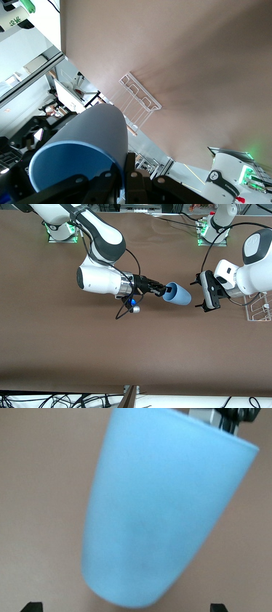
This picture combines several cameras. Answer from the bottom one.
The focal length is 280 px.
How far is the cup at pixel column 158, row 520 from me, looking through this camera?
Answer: 17.8 centimetres
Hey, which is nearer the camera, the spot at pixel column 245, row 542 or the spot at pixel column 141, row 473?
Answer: The spot at pixel column 141, row 473
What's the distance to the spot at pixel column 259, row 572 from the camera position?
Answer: 53.4 centimetres
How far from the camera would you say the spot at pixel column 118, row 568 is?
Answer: 20.1 centimetres
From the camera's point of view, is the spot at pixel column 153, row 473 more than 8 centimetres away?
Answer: Yes
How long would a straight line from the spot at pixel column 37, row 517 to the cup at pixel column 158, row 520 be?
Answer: 34.6 centimetres
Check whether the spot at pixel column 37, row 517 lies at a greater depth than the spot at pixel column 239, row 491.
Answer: No
